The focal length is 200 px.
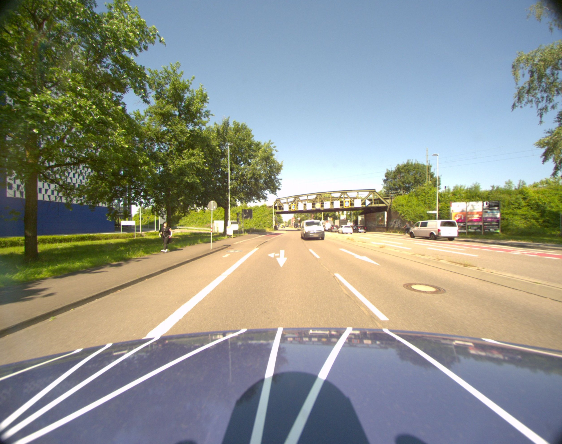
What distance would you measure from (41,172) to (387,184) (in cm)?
6090

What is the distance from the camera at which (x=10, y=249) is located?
1284 centimetres

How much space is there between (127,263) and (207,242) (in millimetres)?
8579

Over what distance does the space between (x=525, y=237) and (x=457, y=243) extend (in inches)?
348

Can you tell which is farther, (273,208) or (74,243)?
(273,208)

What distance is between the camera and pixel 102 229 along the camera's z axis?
35.5 m

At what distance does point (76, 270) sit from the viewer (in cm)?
674

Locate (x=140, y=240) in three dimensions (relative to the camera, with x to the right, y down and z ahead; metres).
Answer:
(-14.18, 1.86, 20.62)

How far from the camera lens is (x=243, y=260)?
9645 millimetres

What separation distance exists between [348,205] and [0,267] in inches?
1695

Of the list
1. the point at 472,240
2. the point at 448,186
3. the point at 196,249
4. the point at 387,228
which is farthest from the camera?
the point at 387,228

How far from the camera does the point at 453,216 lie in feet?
78.9

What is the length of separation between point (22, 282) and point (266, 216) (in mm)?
44996

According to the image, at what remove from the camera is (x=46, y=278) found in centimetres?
577

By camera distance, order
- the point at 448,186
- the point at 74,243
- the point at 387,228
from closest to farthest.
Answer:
the point at 74,243 < the point at 448,186 < the point at 387,228

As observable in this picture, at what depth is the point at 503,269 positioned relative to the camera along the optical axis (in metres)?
7.07

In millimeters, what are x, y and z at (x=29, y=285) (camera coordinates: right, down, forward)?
(-6594, 1663, 5335)

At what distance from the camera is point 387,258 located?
902 centimetres

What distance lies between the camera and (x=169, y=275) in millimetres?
7009

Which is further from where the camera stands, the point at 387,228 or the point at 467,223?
the point at 387,228

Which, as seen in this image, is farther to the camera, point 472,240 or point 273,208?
point 273,208

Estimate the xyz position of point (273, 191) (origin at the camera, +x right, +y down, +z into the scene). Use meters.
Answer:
(-0.96, -3.95, 26.33)

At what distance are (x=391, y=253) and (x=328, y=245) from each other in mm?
5910
